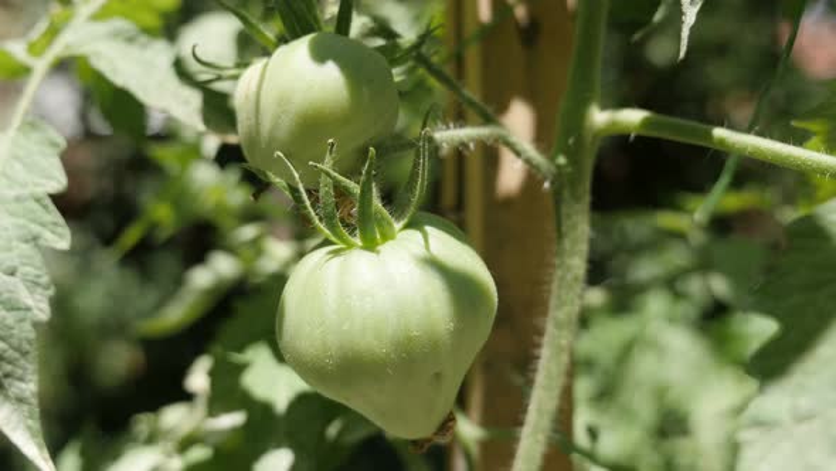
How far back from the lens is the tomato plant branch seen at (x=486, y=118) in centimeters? 44.8 centimeters
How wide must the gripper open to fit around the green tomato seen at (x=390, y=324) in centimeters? 5.4 centimeters
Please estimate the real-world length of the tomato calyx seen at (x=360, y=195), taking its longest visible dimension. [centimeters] 4.1 centimeters
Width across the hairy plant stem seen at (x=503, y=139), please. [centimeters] 0.4 centimeters
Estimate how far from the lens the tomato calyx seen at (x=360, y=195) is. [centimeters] 38.3 centimeters
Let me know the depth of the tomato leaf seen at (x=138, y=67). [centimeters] 52.2 centimeters
